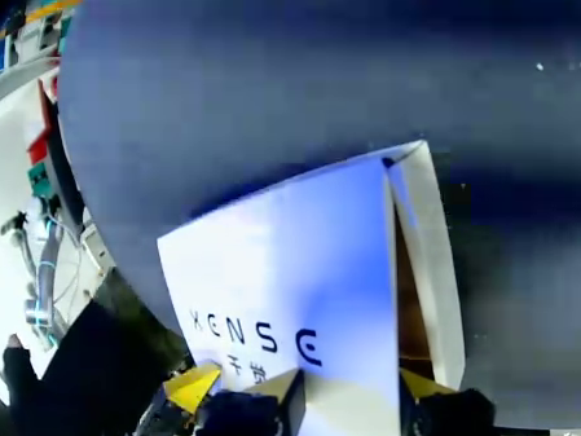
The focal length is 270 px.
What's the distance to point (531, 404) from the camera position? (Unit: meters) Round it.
Approx. 0.11 m.
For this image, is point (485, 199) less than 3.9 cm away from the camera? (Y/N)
N.
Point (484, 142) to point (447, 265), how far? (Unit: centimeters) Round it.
Approx. 5 cm.
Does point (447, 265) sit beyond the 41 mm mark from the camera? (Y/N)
Y.
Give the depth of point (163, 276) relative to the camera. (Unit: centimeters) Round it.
Approx. 37 cm.
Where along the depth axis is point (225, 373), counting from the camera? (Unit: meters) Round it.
Approx. 0.16 m.
